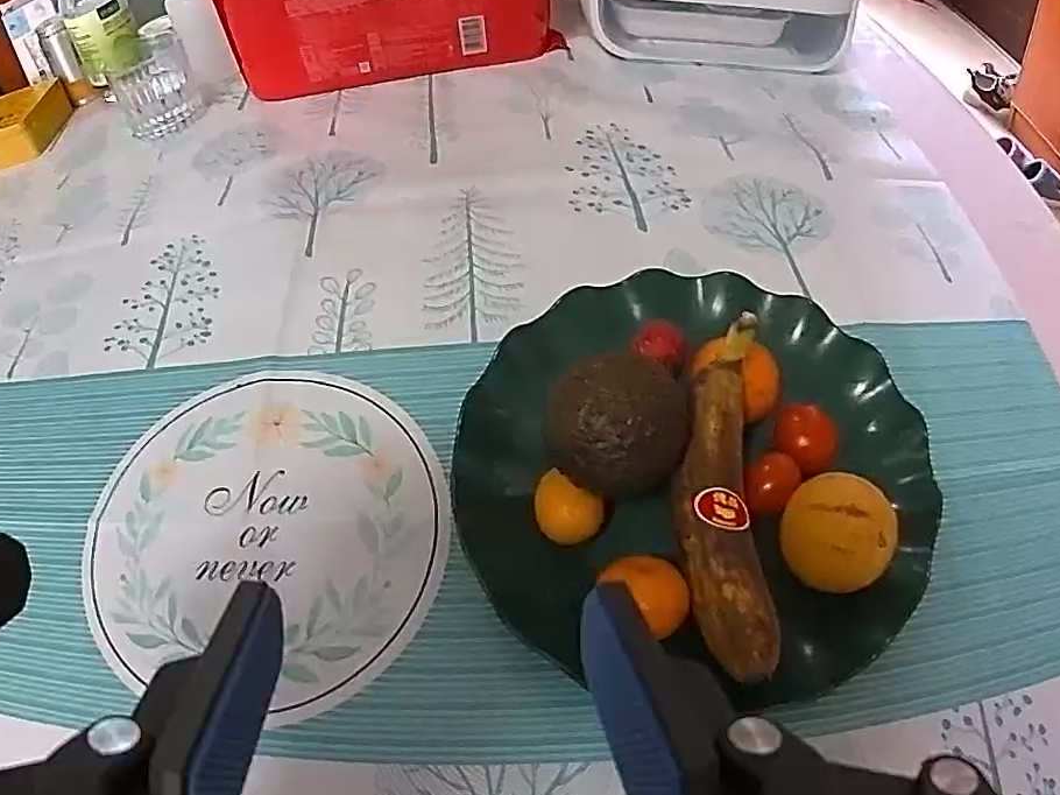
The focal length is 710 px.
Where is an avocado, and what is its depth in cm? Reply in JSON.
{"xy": [619, 406], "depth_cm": 28.0}
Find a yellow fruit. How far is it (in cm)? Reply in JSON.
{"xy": [839, 537], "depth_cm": 25.2}
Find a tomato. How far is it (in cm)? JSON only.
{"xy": [807, 433], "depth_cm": 30.4}
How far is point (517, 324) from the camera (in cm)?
40.8
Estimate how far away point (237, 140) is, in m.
0.582
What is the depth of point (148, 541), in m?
0.359
